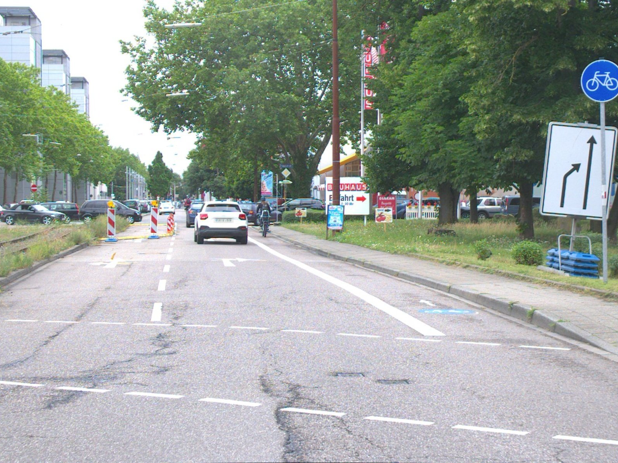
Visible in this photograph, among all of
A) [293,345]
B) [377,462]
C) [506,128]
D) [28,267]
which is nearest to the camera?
[377,462]

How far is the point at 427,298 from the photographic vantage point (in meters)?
18.4

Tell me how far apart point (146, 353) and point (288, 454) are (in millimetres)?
4782

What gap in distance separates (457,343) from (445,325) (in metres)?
1.78

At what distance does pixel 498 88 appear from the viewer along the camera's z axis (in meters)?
38.2

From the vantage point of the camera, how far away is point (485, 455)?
7816 mm

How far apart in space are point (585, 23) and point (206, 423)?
32191 millimetres

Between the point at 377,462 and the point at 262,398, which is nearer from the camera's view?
the point at 377,462

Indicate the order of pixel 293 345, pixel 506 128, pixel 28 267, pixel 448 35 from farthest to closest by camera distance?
pixel 448 35, pixel 506 128, pixel 28 267, pixel 293 345

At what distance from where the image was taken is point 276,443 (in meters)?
8.01

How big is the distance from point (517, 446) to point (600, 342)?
6.02 m

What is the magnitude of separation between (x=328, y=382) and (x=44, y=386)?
2223 millimetres

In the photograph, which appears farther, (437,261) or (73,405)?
(437,261)

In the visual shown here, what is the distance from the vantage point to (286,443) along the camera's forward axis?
802cm

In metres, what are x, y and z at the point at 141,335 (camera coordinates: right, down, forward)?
(-1.76, 1.09, 13.92)

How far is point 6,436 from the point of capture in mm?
8093

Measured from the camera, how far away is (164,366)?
37.4ft

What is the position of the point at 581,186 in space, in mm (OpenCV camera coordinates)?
(4728, -766, 22937)

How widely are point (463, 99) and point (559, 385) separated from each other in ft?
110

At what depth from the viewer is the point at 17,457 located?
7490 millimetres

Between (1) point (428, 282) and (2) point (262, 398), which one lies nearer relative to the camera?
(2) point (262, 398)

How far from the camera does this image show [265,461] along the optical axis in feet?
24.4

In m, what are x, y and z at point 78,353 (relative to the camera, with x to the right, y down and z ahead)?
(-2.18, 1.15, 12.53)
